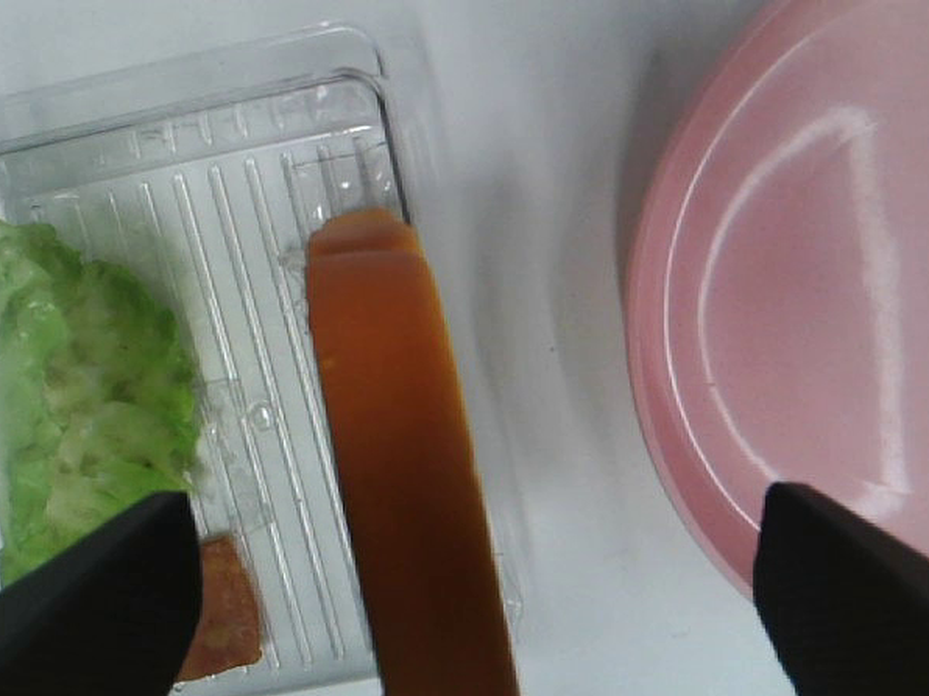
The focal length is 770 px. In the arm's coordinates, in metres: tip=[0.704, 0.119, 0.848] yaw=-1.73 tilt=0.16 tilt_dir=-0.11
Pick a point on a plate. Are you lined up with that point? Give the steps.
Plate: at (801, 271)
Spot straight below the gripper: (475, 541)
Error right in the image ≈ 0.095 m
Error up in the image ≈ 0.031 m
Image right, in the arm's axes = (cos(yaw), sin(yaw)) = (cos(-1.73), sin(-1.73)) = (-0.159, -0.987)
Image up, in the arm's axes = (-sin(yaw), cos(yaw)) = (0.987, -0.159)
Move = error right × image right + error up × image up = 0.095 × (-0.159, -0.987) + 0.031 × (0.987, -0.159) = (0.015, -0.099) m
Target = tip + move = (0.704, 0.119) + (0.015, -0.099) = (0.719, 0.020) m
Distance to move = √(0.015² + (-0.099)²) = 0.100 m
Lined up (within 0.02 m)? 0.100 ≥ 0.02, so no
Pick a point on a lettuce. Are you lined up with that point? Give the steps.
Lettuce: at (84, 365)
Spot straight below the gripper: (475, 541)
Error right in the image ≈ -0.114 m
Error up in the image ≈ 0.000 m
Image right, in the arm's axes = (cos(yaw), sin(yaw)) = (cos(-1.73), sin(-1.73)) = (-0.159, -0.987)
Image up, in the arm's axes = (-sin(yaw), cos(yaw)) = (0.987, -0.159)
Move = error right × image right + error up × image up = -0.114 × (-0.159, -0.987) + 0.000 × (0.987, -0.159) = (0.018, 0.113) m
Target = tip + move = (0.704, 0.119) + (0.018, 0.113) = (0.722, 0.232) m
Distance to move = √(0.018² + 0.113²) = 0.114 m
Lined up (within 0.02 m)? 0.114 ≥ 0.02, so no
